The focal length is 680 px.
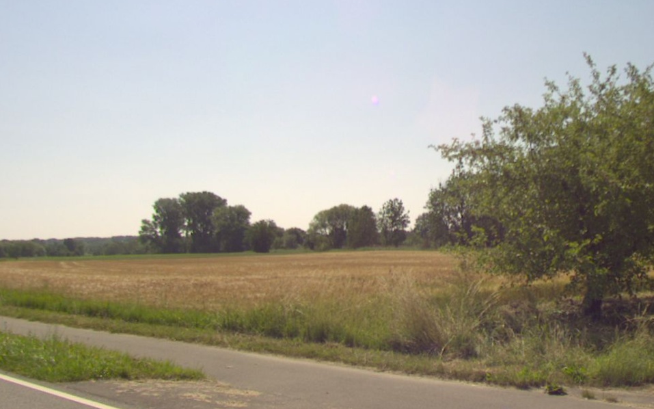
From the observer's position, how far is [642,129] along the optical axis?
13157 mm

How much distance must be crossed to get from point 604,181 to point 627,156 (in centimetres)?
242

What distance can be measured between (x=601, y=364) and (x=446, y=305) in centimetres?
343

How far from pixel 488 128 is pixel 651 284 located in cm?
433

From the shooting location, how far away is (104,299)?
74.8 feet

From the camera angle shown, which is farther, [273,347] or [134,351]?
[134,351]

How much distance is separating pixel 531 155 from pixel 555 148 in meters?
1.29

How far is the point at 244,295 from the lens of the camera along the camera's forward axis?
70.6 ft

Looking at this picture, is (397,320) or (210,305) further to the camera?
(210,305)

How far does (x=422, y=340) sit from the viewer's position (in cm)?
1043

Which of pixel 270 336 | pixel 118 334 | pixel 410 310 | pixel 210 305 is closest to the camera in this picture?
pixel 410 310

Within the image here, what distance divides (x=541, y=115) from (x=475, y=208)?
9.52 ft

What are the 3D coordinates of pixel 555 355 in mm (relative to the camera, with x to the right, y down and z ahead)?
(3350, 2141, 9558)

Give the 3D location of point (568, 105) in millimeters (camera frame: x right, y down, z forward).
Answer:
(5238, -2080, 14386)

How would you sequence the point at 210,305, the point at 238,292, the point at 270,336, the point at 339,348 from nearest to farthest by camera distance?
1. the point at 339,348
2. the point at 270,336
3. the point at 210,305
4. the point at 238,292

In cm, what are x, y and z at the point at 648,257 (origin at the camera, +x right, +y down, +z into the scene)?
(572, 90, 1155)

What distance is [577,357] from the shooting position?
31.0 feet

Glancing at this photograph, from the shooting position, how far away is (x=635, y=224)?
13.4m

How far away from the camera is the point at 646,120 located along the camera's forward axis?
43.1 feet

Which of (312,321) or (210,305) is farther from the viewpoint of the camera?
(210,305)

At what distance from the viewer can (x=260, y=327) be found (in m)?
13.8

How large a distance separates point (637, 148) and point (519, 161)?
7.49 ft

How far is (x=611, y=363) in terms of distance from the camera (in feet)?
27.3
